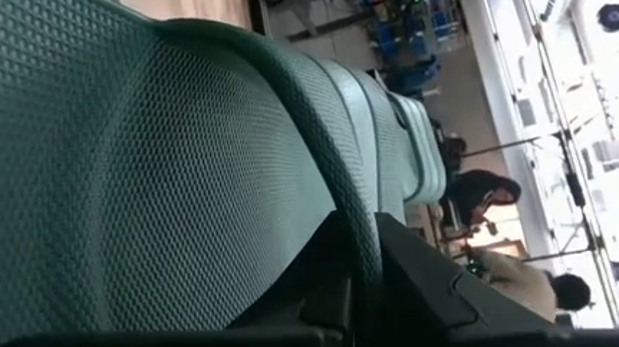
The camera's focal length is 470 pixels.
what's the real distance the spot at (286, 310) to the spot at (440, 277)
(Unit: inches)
1.0 inches
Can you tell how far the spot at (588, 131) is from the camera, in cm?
439.9 centimetres
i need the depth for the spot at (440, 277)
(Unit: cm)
7.3 centimetres
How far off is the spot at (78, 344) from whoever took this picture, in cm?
3.7 centimetres
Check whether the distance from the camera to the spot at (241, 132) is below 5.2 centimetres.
no
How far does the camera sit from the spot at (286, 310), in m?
0.064 metres
